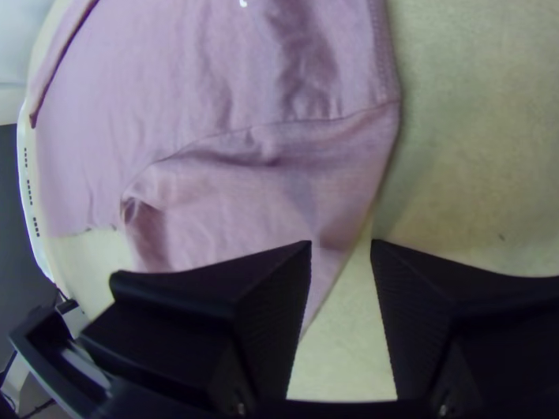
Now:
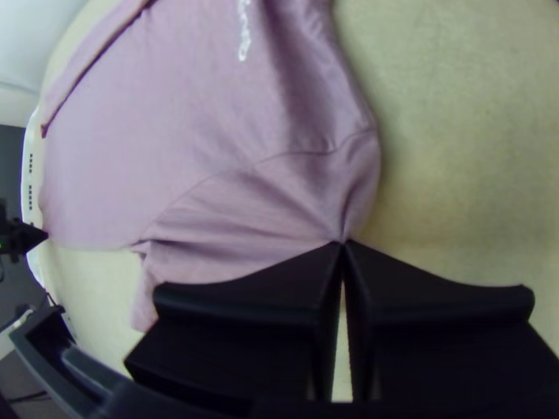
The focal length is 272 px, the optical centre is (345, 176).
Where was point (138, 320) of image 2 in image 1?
hidden
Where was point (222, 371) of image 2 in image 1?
on the gripper
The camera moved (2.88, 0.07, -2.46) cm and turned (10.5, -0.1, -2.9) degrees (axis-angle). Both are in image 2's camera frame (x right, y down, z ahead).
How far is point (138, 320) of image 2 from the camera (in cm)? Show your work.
Same point in image 1: hidden, so can't triangulate
Depth by eye ≈ 16.4 cm
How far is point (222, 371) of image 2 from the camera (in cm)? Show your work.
Same point in image 1: it moves with the camera, so can't triangulate
Depth by eye ≈ 2.8 cm
